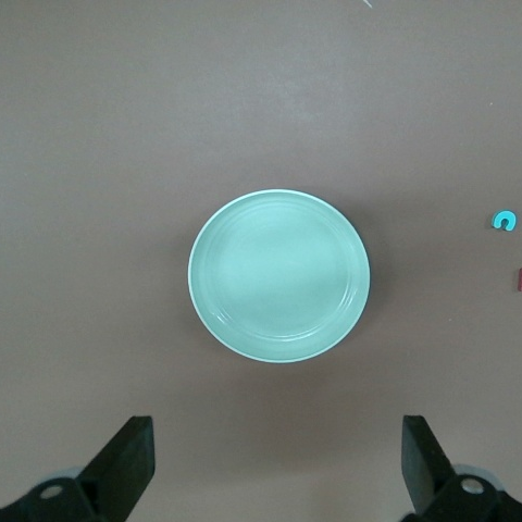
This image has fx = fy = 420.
How much do the fingers need to go left or right to get in line with the green plate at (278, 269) (metres)? Just the number. Count right as positive.
-0.021
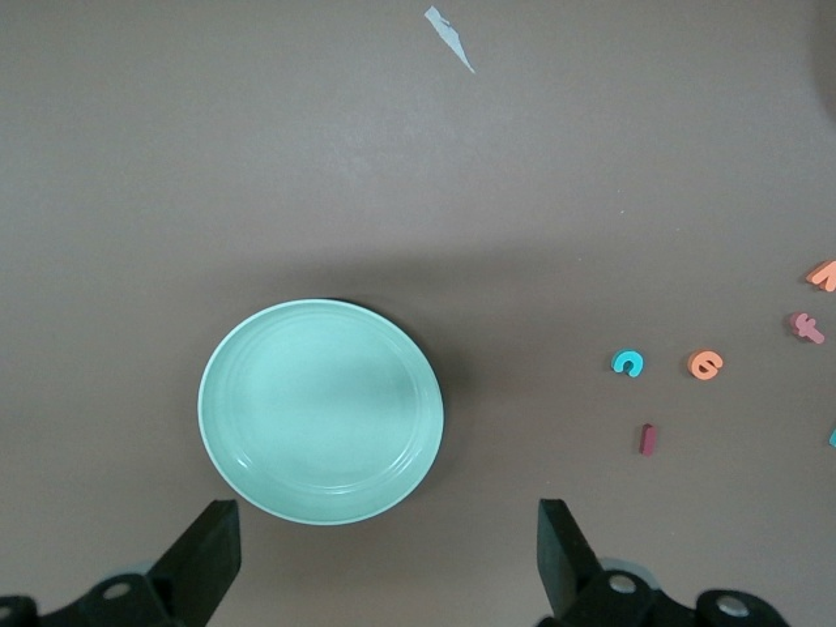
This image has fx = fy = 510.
How much do the fingers need to go left or right to get in line with the blue plate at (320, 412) (metres)? Just the number. Count right as positive.
-0.076
